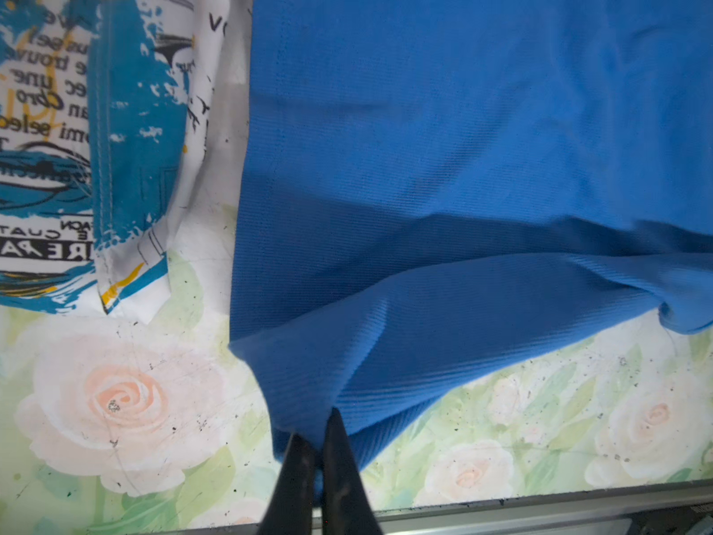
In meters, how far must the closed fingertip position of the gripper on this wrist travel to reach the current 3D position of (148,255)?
0.10

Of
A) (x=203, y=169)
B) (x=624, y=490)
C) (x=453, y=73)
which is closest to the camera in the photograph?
(x=203, y=169)

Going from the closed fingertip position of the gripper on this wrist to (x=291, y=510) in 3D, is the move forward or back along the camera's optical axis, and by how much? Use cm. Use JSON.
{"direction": "back", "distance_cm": 3.5}

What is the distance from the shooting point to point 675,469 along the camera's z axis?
0.36 meters

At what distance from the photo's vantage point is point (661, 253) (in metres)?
0.25

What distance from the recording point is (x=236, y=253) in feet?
0.53

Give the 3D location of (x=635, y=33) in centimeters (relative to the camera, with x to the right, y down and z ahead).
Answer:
(16.2, -12.9, 19.6)

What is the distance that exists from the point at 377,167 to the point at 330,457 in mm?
136

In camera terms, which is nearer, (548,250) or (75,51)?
(75,51)

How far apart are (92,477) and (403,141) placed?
26.7 centimetres

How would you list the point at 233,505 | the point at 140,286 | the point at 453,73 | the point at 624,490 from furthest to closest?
1. the point at 624,490
2. the point at 233,505
3. the point at 453,73
4. the point at 140,286

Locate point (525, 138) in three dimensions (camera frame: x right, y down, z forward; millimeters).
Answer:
(99, -73, 193)

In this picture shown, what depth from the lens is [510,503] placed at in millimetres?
301

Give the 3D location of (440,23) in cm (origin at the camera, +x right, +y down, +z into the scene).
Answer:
(4.3, -11.8, 15.9)

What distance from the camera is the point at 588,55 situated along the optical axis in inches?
7.48

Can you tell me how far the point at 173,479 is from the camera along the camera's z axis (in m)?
0.19

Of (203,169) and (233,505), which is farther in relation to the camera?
(233,505)

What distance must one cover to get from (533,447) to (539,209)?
20.0 cm

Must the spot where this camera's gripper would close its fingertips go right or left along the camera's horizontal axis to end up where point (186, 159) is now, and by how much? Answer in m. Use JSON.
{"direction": "left", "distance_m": 0.064}

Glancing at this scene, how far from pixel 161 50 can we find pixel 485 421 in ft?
1.00

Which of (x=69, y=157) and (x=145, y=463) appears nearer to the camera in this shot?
(x=69, y=157)

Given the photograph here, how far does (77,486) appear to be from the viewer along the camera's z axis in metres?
0.17

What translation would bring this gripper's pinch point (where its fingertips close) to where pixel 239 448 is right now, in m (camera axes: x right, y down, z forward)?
(-0.067, 0.066, 0.103)

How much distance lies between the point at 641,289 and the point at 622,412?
0.462 ft

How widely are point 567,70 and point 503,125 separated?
1.87 inches

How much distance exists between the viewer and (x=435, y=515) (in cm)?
27.5

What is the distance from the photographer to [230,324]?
170mm
